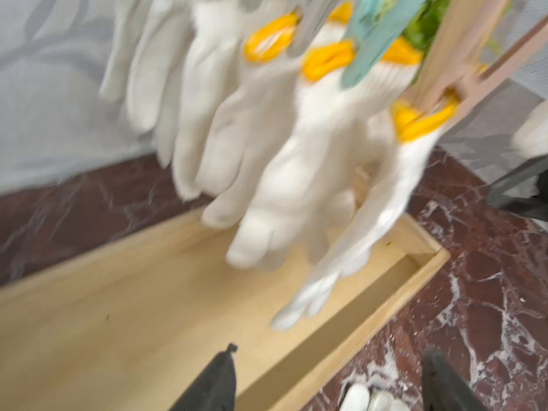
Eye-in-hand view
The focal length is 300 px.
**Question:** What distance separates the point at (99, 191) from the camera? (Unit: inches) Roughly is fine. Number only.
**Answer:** 19

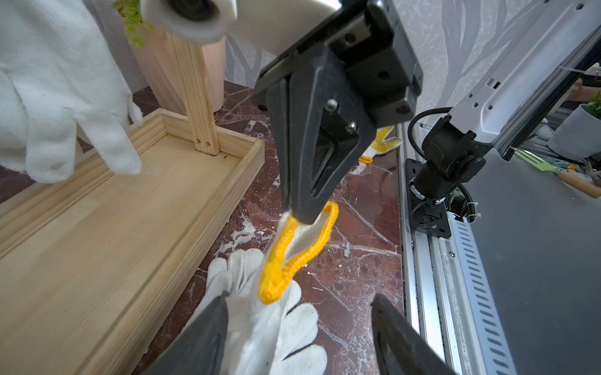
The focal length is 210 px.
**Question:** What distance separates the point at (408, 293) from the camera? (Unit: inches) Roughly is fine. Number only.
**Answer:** 12

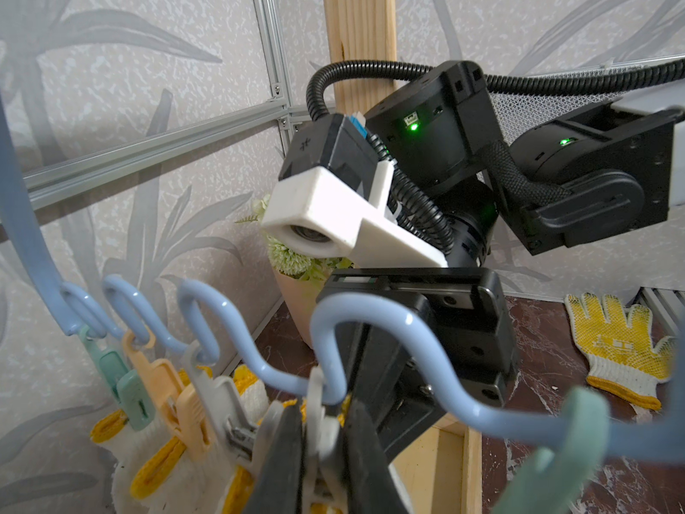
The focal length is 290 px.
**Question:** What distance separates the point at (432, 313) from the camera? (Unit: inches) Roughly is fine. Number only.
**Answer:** 6

